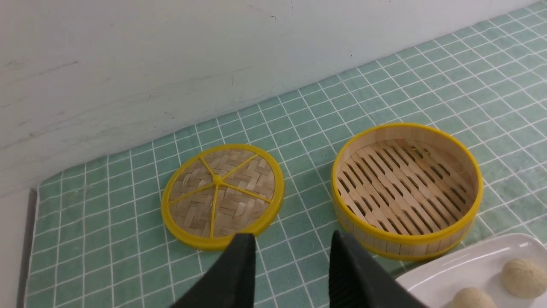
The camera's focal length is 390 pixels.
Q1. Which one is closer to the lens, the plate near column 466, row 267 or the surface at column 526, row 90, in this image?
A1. the plate near column 466, row 267

